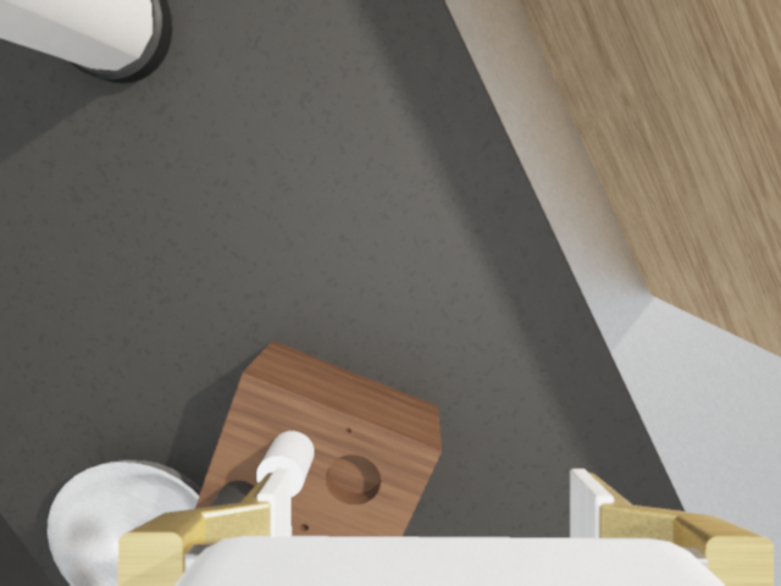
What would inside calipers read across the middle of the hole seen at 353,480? 1.7 in
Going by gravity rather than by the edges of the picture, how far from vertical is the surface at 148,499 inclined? 90°
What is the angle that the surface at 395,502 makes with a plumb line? 90°
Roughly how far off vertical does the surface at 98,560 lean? 41°
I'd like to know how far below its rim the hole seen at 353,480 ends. 0.6 in
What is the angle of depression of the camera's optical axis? 77°
